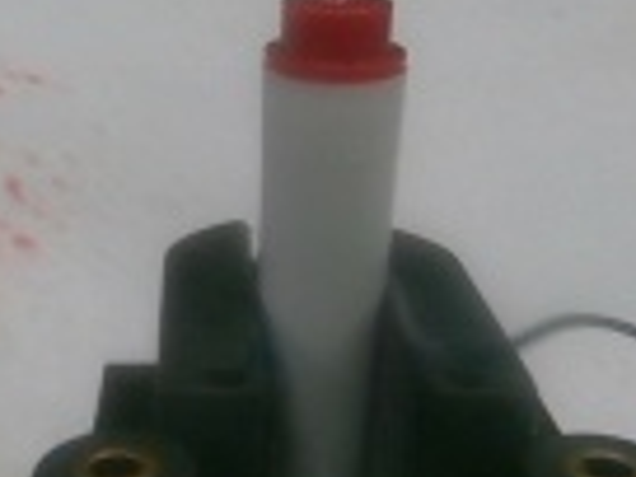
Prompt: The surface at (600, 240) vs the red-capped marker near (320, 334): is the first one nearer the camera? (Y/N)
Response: N

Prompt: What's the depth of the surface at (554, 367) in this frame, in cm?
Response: 22.6

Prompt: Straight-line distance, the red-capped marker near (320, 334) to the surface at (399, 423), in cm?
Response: 1.1

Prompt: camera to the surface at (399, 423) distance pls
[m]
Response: 0.082

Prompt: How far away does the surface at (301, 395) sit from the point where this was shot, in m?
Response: 0.089

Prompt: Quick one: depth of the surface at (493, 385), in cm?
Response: 7.6

